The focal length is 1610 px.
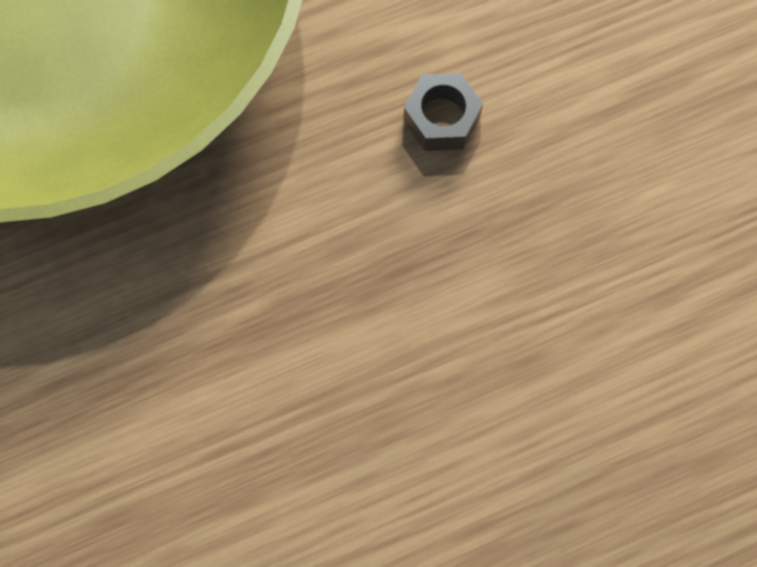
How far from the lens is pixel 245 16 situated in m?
0.375

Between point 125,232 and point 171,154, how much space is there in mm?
34

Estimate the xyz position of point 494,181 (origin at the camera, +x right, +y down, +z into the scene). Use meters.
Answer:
(0.027, -0.024, 0.381)

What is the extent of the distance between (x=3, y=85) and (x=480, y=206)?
0.381 feet

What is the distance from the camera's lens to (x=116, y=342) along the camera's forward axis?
36.8 cm

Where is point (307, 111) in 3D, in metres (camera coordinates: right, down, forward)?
(-0.017, -0.041, 0.385)

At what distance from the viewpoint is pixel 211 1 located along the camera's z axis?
38.5 centimetres

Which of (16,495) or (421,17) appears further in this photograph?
(421,17)

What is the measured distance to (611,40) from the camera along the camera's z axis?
1.285ft

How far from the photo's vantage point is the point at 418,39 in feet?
1.283

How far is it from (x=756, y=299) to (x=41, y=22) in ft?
0.595

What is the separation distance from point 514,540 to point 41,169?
0.136 m

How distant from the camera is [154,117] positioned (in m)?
0.374

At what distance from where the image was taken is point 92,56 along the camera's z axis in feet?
1.260

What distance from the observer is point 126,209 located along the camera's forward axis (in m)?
0.377
